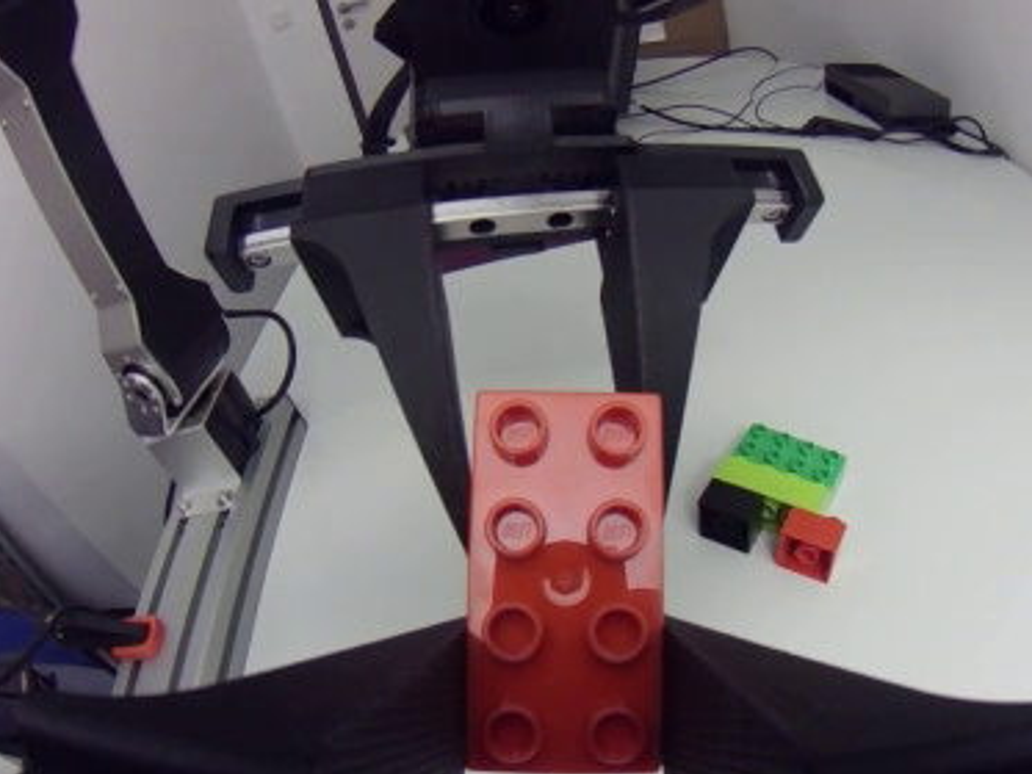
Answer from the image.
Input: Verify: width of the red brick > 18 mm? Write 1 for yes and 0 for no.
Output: 1
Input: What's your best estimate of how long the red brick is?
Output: 61 mm
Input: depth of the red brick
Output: 99 mm
